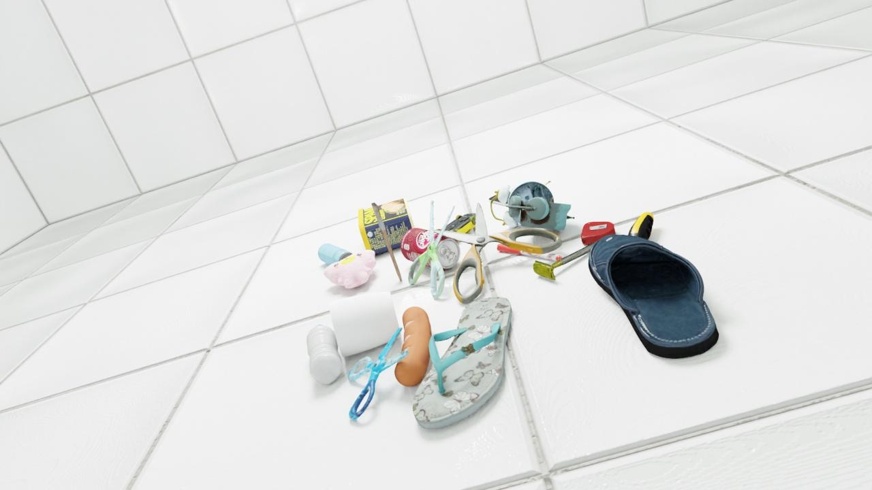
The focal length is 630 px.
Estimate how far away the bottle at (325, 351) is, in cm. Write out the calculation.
Edges: (321, 324), (327, 384)
Real span across the view ≈ 8.7 cm
Span in the image = √((327 - 321)² + (384 - 324)²) = 60 px
Depth = focal length · real span / span in the image = 630 · 8.7 / 60 = 91.3 cm
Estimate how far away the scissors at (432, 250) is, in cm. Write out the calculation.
Edges: (454, 207), (432, 296)
Real span across the view ≈ 14.9 cm
Span in the image = √((454 - 432)² + (296 - 207)²) = 92 px
Depth = focal length · real span / span in the image = 630 · 14.9 / 92 = 102.0 cm
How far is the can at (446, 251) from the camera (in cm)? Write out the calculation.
Edges: (401, 240), (459, 255)
Real span across the view ≈ 10.6 cm
Span in the image = √((459 - 401)² + (255 - 240)²) = 60 px
Depth = focal length · real span / span in the image = 630 · 10.6 / 60 = 111.3 cm
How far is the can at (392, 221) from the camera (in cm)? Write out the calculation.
Edges: (360, 234), (411, 219)
Real span across the view ≈ 10.7 cm
Span in the image = √((411 - 360)² + (234 - 219)²) = 53 px
Depth = focal length · real span / span in the image = 630 · 10.7 / 53 = 127.2 cm
